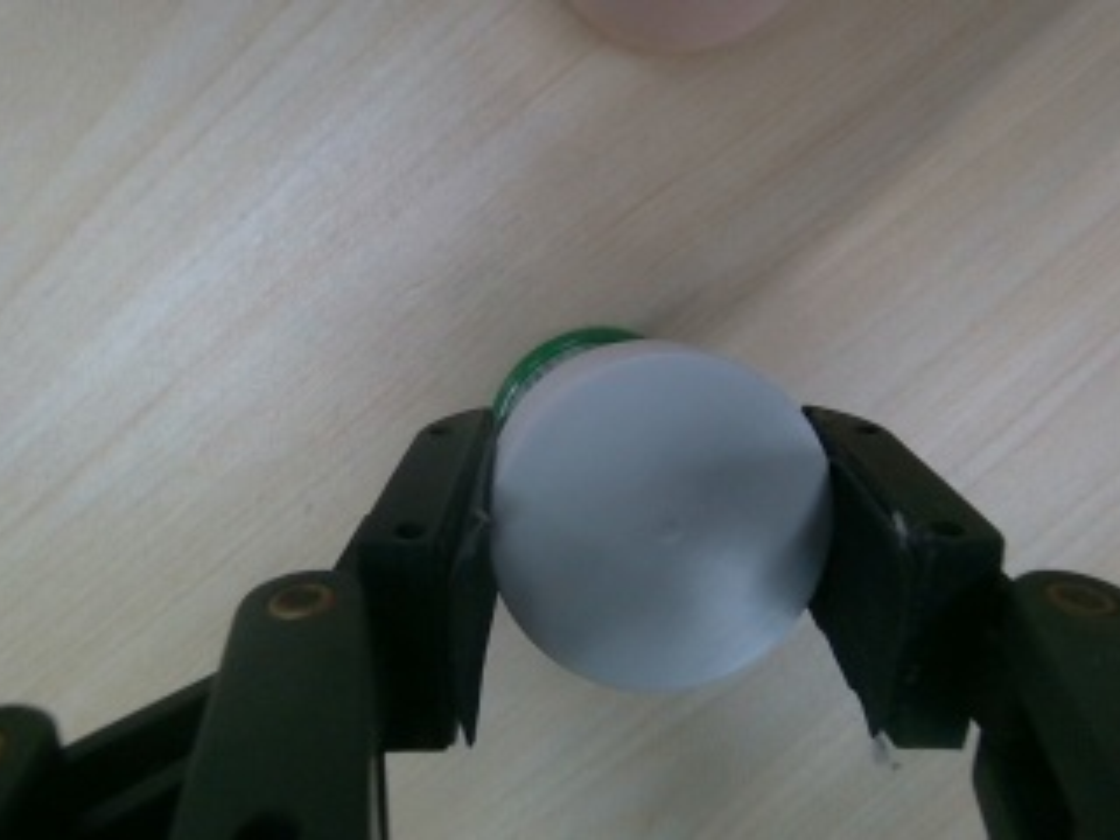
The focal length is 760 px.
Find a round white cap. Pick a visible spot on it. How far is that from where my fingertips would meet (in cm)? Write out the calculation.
Where the fingertips would meet: at (639, 470), depth ≈ 11.4 cm
Round white cap: at (656, 526), depth ≈ 8.7 cm
Ahead = object depth - fingertip depth = 8.7 - 11.4 = -2.7 cm
Right of the fingertips ≈ 0.0 cm
Down from the fingertips ≈ 0.5 cm
Straight-line distance = sqrt(ahead^2 + right^2 + down^2) = sqrt((-2.7)^2 + 0.0^2 + 0.5^2) = 2.7 cm
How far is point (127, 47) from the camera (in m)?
0.118
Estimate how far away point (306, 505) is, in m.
0.134
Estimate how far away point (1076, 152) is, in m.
0.142
